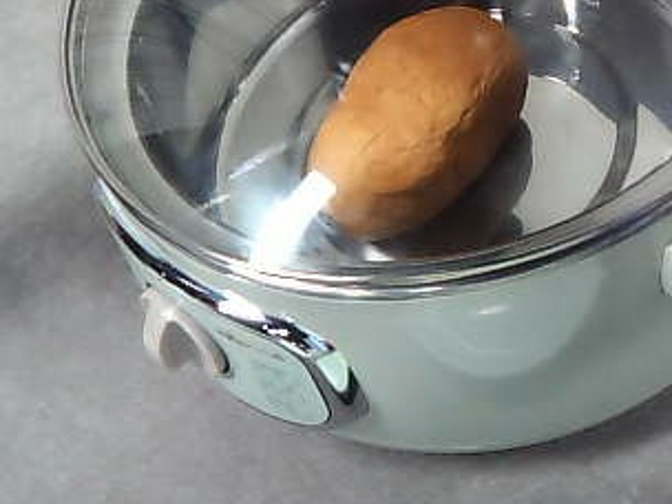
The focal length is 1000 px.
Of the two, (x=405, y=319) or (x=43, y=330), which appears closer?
(x=405, y=319)

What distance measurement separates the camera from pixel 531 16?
0.42 metres

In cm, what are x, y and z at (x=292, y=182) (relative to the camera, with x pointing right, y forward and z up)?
(-1.8, 41.7, 2.9)

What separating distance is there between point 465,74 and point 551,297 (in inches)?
4.07

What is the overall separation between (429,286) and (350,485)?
14.2cm

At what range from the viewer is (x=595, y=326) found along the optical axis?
0.964 feet

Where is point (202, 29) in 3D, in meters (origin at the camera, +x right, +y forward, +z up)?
(-0.054, 0.407, 0.089)

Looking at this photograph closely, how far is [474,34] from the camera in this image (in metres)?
0.36

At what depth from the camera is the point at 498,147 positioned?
0.38 metres

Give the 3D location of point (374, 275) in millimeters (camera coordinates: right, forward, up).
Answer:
(10, 276, -6)

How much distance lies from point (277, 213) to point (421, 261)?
0.14 metres

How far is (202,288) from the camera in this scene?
0.31 meters

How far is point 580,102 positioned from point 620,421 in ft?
0.41

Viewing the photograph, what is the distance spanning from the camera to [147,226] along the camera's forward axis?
12.18 inches

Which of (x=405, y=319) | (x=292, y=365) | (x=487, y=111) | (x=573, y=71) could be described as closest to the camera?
(x=405, y=319)

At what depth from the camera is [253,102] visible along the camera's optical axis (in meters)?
0.43

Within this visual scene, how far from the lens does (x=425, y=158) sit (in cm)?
34.5

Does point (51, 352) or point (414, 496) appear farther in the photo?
point (51, 352)

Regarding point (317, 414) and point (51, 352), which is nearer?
point (317, 414)

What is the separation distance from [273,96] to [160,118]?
78 millimetres

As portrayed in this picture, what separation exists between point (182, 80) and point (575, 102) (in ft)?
0.51

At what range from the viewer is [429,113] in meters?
0.34

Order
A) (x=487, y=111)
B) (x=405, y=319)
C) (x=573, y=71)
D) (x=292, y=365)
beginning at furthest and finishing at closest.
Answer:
(x=573, y=71), (x=487, y=111), (x=292, y=365), (x=405, y=319)
